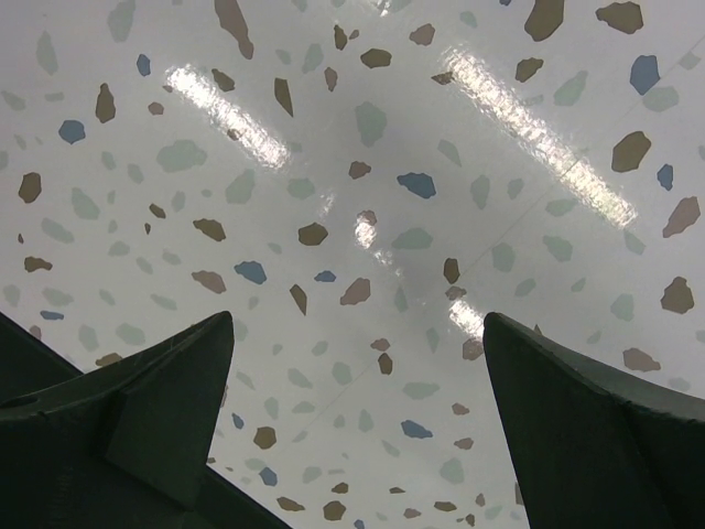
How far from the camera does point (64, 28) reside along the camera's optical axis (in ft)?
0.70

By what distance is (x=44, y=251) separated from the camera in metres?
0.26

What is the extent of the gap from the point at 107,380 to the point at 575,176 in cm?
20.2

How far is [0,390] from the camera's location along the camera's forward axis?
29.2 cm

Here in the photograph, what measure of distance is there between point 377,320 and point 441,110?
0.369ft

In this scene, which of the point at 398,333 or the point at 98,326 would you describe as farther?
the point at 98,326

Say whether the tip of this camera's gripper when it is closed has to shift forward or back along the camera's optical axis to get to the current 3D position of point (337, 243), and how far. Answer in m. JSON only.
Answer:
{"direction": "forward", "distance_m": 0.080}

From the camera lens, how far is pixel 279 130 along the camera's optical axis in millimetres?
215

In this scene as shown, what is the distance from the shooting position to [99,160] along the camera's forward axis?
233 millimetres

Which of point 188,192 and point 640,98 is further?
point 188,192

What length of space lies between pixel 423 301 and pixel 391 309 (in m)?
0.02

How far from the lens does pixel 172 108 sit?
219 mm

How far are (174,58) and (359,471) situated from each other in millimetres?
258

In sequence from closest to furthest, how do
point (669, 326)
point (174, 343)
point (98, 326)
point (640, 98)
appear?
point (174, 343) → point (640, 98) → point (669, 326) → point (98, 326)

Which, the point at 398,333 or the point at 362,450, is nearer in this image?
the point at 398,333

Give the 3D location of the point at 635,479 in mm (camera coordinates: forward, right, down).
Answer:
(68, 43, 33)

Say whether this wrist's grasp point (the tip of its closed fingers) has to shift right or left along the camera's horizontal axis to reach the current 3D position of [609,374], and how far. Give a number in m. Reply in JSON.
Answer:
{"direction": "right", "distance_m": 0.054}

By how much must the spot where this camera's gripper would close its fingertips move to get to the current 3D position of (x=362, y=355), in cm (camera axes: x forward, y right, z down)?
(9.9, 0.2, 3.0)

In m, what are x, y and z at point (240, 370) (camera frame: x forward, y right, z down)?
(0.264, -0.074, 0.061)

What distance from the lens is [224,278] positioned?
24.6 centimetres

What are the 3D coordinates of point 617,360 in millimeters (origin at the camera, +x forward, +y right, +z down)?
(228, 136, 48)

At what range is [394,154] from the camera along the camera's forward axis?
0.691ft

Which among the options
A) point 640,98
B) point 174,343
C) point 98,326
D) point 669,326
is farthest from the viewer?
point 98,326

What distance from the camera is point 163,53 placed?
0.21 meters

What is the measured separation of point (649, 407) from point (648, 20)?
182 mm

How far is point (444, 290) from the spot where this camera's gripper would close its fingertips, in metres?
0.09

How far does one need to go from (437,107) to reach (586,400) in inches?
6.15
